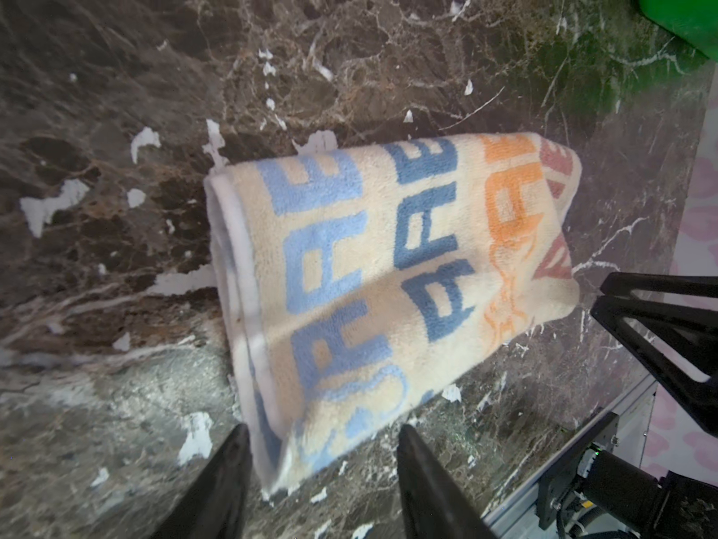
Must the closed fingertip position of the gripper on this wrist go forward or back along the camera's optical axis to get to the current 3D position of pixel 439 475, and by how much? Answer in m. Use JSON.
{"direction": "back", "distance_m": 0.020}

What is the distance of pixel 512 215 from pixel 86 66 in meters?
0.20

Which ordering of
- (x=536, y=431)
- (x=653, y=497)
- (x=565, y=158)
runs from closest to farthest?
(x=565, y=158), (x=536, y=431), (x=653, y=497)

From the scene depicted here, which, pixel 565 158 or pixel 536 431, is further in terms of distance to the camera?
pixel 536 431

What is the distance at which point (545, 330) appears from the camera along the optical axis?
1.032ft

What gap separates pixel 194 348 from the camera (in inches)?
4.75

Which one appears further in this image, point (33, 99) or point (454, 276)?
point (454, 276)

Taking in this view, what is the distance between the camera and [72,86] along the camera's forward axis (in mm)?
84

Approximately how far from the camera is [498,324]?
0.638 ft

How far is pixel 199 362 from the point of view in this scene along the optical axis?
0.402 ft

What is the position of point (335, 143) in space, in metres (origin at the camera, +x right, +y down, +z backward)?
(-0.012, -0.057, -0.144)

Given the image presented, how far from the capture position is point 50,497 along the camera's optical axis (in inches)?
3.87

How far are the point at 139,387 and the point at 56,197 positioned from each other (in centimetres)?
7.1

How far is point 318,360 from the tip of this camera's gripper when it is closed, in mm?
33

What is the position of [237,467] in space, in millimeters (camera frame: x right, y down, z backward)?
(-32, 48, -75)

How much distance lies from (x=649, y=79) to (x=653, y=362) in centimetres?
29.5

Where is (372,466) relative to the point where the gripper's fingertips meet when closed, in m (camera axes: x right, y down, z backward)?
(0.021, 0.071, -0.109)

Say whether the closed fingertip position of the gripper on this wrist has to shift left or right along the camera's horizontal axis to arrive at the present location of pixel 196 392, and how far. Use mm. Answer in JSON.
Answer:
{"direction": "left", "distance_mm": 59}

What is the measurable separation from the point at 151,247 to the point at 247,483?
8.3 centimetres

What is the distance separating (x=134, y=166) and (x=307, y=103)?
0.244ft

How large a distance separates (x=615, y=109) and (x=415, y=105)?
256 millimetres

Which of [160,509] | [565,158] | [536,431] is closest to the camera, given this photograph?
[160,509]

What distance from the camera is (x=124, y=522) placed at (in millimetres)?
115

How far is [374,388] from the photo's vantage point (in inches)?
4.88

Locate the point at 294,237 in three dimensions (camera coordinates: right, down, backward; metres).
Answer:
(-0.025, -0.011, -0.112)

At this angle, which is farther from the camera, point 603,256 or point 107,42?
point 603,256

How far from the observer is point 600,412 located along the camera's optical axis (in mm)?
464
